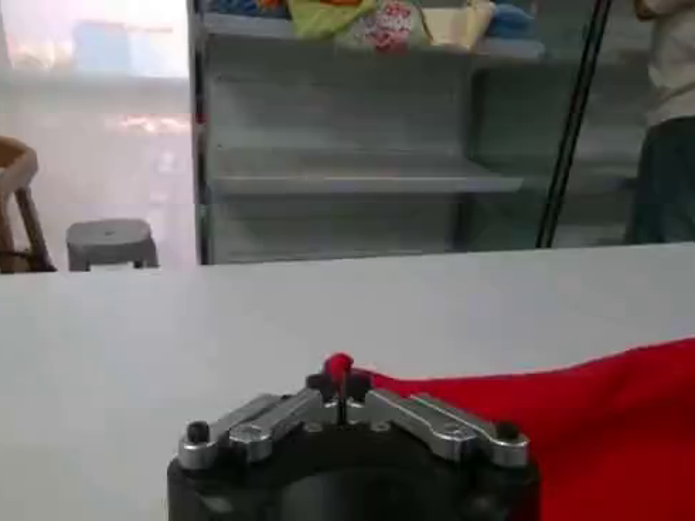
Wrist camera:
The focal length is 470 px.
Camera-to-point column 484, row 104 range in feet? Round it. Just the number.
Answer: 5
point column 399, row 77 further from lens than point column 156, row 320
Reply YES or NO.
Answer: YES
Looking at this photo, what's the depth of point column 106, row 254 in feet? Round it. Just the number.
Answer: 4
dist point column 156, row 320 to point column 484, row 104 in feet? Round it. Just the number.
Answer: 5
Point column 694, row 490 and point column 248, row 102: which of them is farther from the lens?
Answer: point column 248, row 102
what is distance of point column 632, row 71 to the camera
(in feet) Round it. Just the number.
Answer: 5
